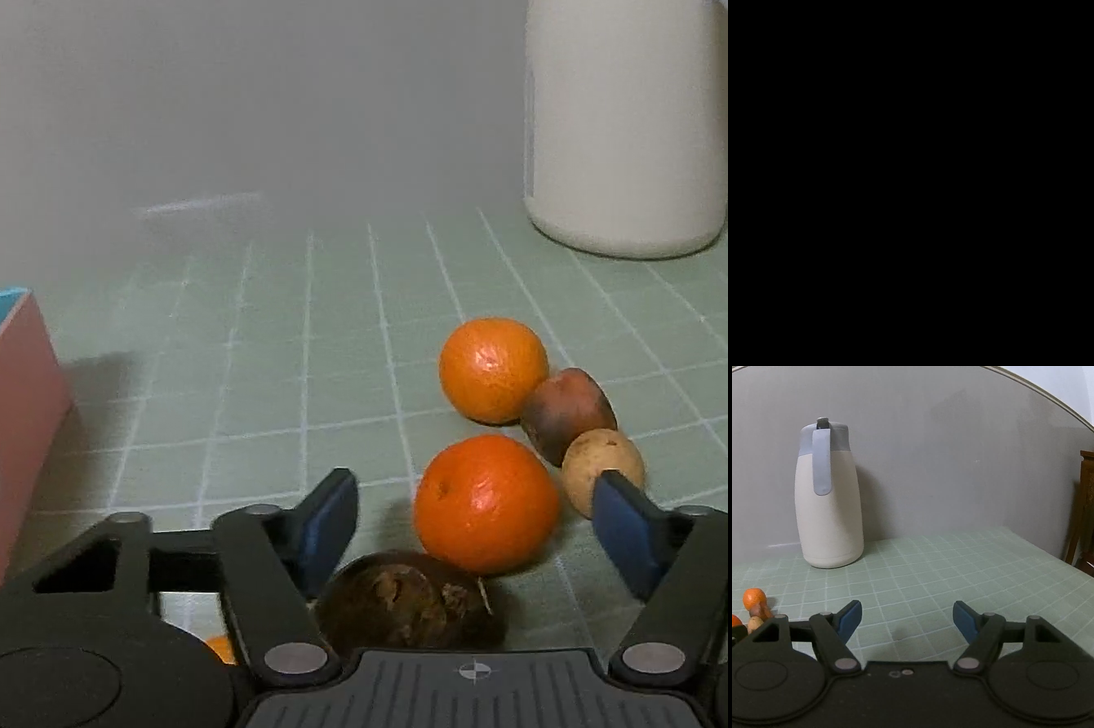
camera-to-spot at pixel (x=293, y=437) distance (cm) = 22
the reddish-brown fruit at (x=568, y=412) distance from viewpoint (cm) = 18
closer to camera (the spot at pixel (x=715, y=305) vs the dark brown fruit at (x=413, y=603)) = dark brown fruit at (x=413, y=603)
range to the spot at pixel (x=621, y=374) (cm) = 23
